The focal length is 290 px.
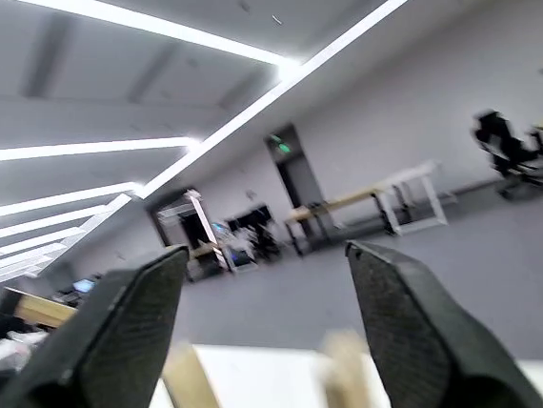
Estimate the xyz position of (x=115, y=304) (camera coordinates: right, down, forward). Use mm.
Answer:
(-33, 21, 60)

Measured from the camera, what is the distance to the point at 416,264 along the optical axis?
71 millimetres

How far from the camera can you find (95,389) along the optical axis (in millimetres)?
52

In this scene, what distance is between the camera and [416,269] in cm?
6.8

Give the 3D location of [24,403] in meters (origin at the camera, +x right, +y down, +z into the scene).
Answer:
(-0.040, 0.032, 0.044)

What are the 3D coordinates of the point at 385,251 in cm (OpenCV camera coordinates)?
(3.3, 1.4, 8.2)

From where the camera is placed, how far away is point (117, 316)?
58 millimetres

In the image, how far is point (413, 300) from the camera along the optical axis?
59mm

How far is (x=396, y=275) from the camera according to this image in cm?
6.7

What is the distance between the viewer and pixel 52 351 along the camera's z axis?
0.05 meters

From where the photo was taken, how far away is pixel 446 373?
4.7 centimetres

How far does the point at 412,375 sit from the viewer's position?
59mm

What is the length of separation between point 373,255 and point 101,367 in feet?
0.22

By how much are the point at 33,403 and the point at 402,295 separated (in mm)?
71
